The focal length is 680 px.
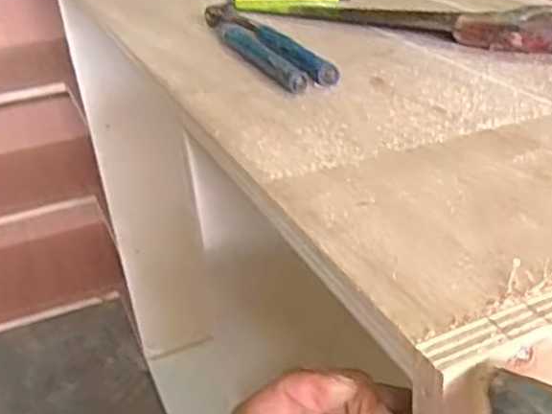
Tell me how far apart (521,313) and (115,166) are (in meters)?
1.07

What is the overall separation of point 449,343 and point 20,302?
5.542 feet

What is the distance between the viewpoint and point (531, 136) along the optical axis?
1.234ft

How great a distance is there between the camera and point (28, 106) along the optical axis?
1.65m

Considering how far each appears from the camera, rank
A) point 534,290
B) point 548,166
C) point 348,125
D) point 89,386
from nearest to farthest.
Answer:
point 534,290, point 548,166, point 348,125, point 89,386

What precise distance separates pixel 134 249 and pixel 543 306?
3.725 feet

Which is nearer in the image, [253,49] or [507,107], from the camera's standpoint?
[507,107]

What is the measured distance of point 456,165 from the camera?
355 mm

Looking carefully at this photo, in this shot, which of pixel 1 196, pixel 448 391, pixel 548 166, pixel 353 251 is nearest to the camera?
pixel 448 391

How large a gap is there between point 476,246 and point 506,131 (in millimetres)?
126

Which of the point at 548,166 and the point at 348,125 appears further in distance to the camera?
the point at 348,125

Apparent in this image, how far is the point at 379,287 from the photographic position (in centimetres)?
26.8

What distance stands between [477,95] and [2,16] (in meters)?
1.47

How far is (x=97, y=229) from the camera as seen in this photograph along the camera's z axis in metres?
1.83

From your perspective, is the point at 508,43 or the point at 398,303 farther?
the point at 508,43

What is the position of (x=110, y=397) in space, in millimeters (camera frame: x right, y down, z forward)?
(-320, 370, 1360)

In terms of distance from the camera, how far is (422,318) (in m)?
0.25

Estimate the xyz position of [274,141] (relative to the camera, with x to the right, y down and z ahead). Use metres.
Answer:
(-0.001, -0.038, 0.401)

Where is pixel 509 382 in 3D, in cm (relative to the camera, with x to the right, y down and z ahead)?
(7.4, 5.6, 21.2)

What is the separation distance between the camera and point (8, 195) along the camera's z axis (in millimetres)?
1727

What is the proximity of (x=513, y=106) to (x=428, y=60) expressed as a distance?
108mm

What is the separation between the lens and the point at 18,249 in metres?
1.77

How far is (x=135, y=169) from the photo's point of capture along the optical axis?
1.26 meters
